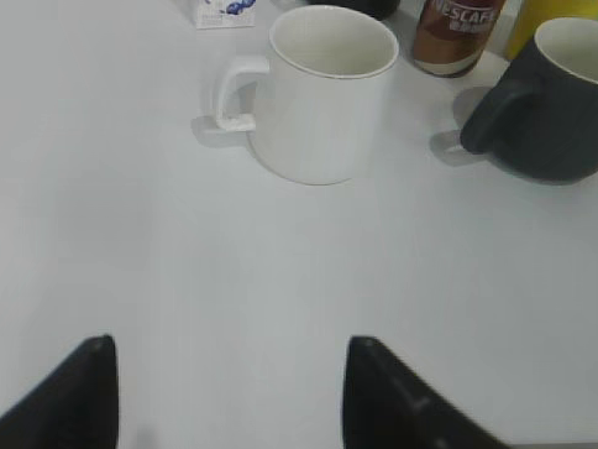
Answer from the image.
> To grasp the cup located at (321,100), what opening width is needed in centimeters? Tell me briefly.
About 10.1 centimetres, judging by the image.
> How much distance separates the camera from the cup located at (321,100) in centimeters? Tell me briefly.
36.5 centimetres from the camera.
